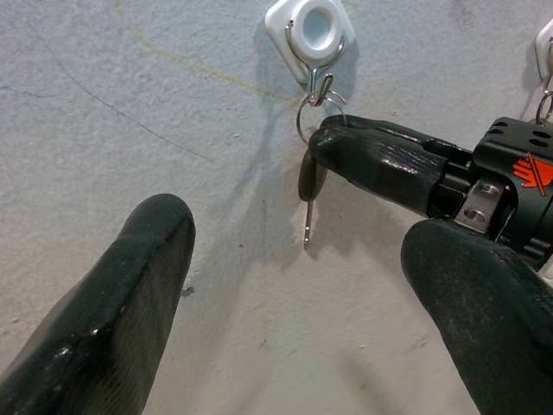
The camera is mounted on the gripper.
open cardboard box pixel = not in this picture
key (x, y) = column 307, row 194
